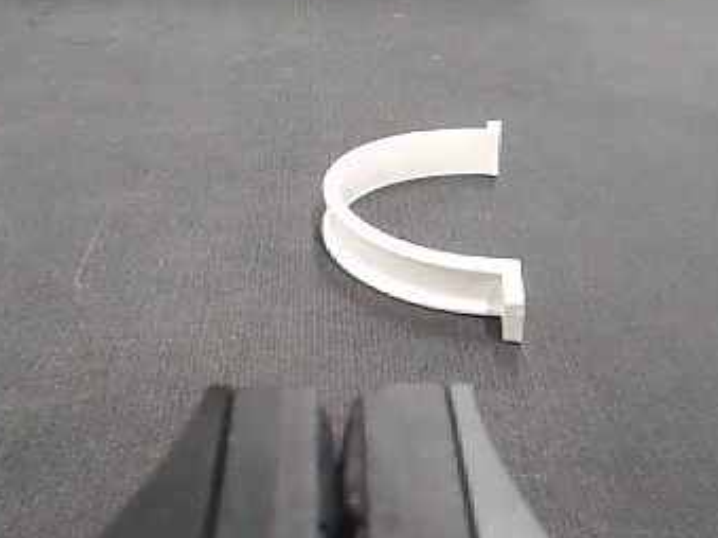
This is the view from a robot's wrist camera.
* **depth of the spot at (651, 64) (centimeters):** 79.7
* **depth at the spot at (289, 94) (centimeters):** 70.1
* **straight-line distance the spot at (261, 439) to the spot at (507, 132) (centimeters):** 57.6
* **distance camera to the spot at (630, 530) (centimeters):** 35.2
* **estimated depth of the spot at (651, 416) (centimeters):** 40.5
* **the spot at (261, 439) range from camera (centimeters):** 9.9
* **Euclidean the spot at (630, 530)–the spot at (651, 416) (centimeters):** 6.4
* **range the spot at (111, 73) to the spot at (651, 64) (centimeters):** 40.6
